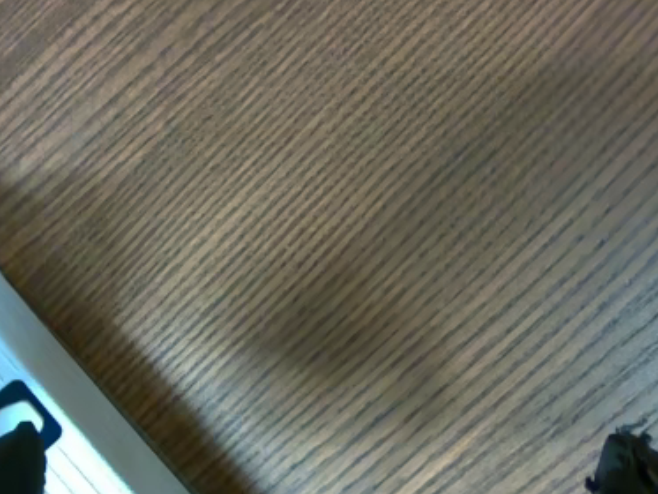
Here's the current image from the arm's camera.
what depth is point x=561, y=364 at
Around 129mm
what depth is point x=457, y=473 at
Around 130mm
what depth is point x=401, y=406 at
Around 131mm
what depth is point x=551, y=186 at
Around 129mm
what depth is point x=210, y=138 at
Around 136mm
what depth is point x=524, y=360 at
Around 129mm
